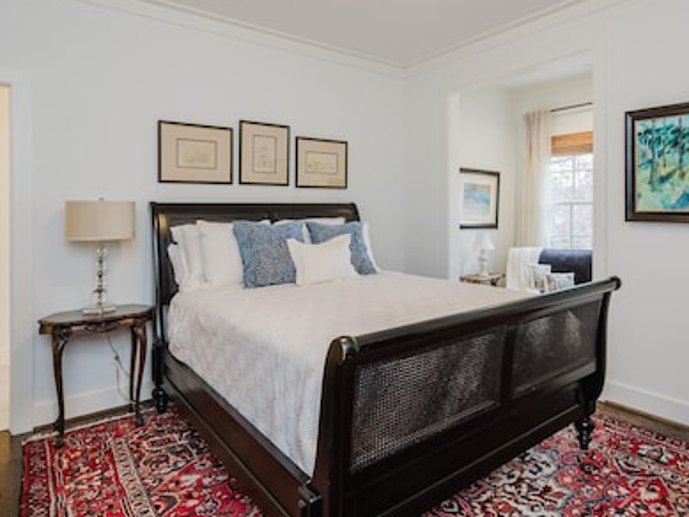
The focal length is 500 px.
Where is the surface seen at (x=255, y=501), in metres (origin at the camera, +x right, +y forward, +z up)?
(-0.32, 2.10, -0.94)

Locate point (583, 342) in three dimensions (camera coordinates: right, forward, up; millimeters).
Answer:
(1274, 2519, -446)

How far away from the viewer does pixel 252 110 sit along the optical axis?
13.3 feet

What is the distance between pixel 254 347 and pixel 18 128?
2210mm

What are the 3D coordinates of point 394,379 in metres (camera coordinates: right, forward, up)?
(0.18, 1.75, -0.41)

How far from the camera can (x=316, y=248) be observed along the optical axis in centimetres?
345

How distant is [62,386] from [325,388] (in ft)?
7.32

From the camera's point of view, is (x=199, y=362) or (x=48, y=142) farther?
(x=48, y=142)

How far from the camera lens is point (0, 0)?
3199mm

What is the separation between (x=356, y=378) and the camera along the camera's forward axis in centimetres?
161

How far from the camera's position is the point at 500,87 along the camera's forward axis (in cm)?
574

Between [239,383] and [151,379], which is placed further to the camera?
[151,379]

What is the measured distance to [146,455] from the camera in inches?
116

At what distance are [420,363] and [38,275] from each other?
2655mm

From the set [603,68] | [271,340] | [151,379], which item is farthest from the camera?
[151,379]

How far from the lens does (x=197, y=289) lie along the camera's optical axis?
131 inches

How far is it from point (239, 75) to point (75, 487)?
2860 millimetres

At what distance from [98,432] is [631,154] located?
144 inches

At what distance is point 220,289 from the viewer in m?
3.29

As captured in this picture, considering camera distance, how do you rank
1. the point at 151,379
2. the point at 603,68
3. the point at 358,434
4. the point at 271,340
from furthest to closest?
the point at 151,379 > the point at 603,68 > the point at 271,340 > the point at 358,434

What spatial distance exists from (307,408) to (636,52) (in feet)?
9.43

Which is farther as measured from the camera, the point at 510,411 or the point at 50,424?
the point at 50,424

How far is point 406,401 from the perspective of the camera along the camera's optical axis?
1805 mm
